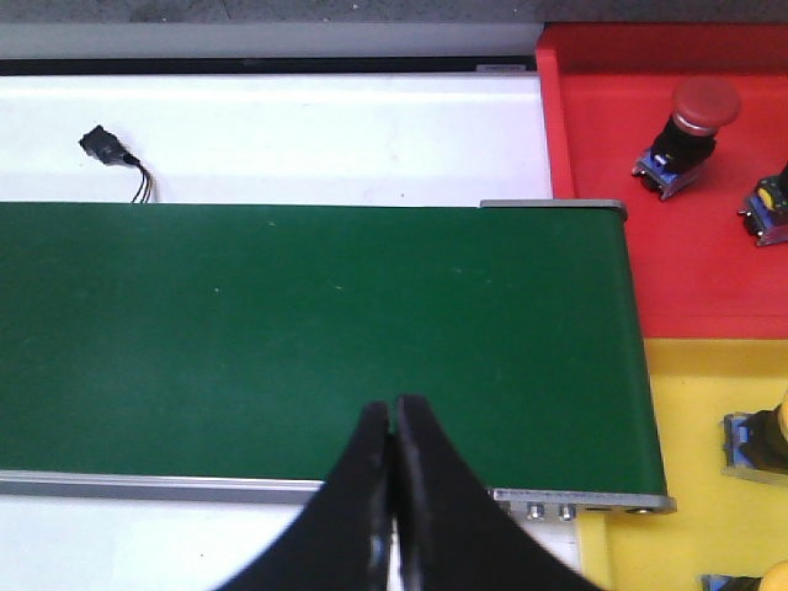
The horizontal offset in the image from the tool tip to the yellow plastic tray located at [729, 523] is 16.8 centimeters to the right.
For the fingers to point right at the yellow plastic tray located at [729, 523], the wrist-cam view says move down.
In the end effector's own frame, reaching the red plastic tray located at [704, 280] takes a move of 18.9 centimeters to the right, 5.7 centimeters down and 24.5 centimeters forward.
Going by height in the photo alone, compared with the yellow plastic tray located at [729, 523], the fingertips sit higher.
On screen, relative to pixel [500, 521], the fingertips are higher.
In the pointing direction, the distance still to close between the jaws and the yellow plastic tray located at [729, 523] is 14.3 centimeters.
